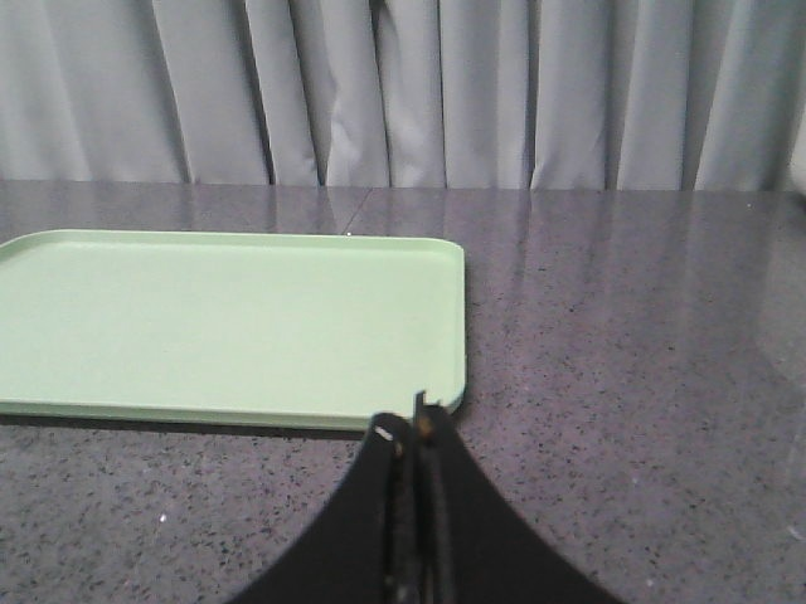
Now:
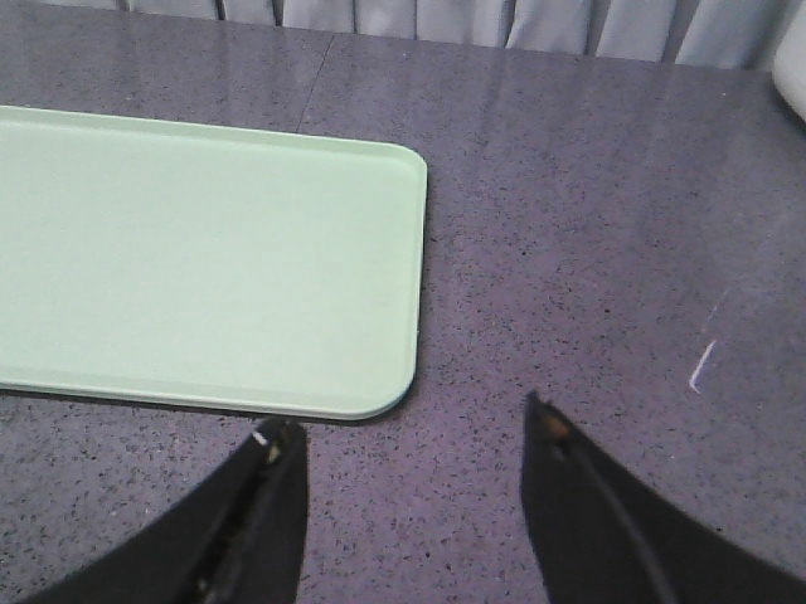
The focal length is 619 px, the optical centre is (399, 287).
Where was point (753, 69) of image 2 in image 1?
[774, 190]
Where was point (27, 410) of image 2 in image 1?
[47, 437]
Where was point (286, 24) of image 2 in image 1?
[329, 184]
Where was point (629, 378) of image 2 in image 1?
[710, 398]
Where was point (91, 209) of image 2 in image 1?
[139, 293]
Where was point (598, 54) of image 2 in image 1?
[619, 188]
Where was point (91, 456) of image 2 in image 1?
[109, 472]
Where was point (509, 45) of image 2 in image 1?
[533, 186]
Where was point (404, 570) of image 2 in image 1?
hidden
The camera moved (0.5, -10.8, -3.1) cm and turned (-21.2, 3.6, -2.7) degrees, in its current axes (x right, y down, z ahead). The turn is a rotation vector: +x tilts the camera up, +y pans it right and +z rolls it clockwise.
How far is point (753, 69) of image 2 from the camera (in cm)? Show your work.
In image 1: (774, 190)
Lens distortion: small
Without the rotation = (774, 190) rotated by (21.2, -3.6, 2.7) degrees = (777, -42)
Disparity in y = -42 - 69 = -111 px
Pixels from centre = -42 - 287 = -329 px
Depth = (focal length * move down - pixels from centre * move ahead) / disparity = (619 * (-10.8) - (-329) * (-3.1)) / (-111) = (-6685.2 - 1019.9) / (-111) = -7705.1 / (-111) = 69.4 cm
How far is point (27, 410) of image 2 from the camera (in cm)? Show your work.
In image 1: (47, 437)
Lens distortion: small
Without the rotation = (47, 437) rotated by (21.2, -3.6, 2.7) degrees = (-2, 188)
Disparity in y = 188 - 410 = -222 px
Pixels from centre = 188 - 287 = -99 px
Depth = (focal length * move down - pixels from centre * move ahead) / disparity = (619 * (-10.8) - (-99) * (-3.1)) / (-222) = (-6685.2 - 306.9) / (-222) = -6992.1 / (-222) = 31.5 cm
